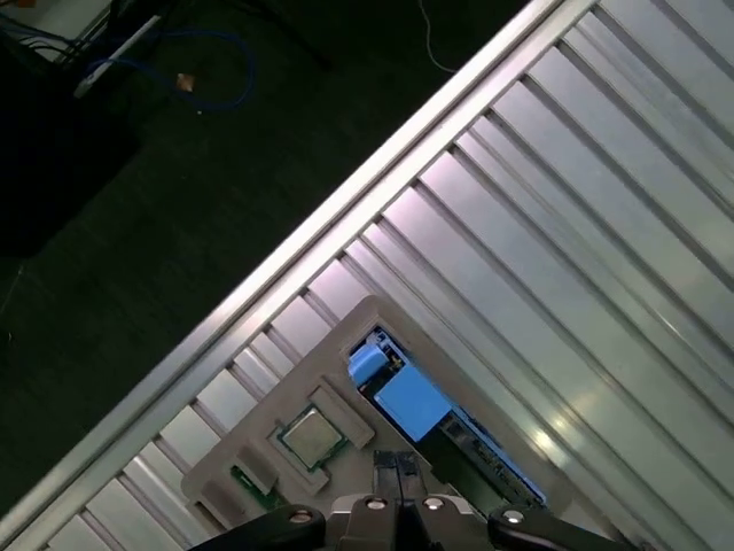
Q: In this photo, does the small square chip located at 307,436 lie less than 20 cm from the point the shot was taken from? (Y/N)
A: N
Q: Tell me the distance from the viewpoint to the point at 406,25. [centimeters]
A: 119.1 cm
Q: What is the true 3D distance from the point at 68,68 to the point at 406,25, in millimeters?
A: 834 mm
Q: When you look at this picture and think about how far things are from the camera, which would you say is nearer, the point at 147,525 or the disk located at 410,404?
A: The disk located at 410,404
